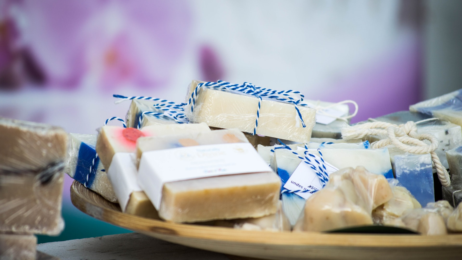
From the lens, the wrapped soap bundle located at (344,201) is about 31 centimeters away.
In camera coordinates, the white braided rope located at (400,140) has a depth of 40 centimeters.
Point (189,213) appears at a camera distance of 30 centimeters.
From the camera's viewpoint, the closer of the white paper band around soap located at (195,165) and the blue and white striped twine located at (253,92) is the white paper band around soap.
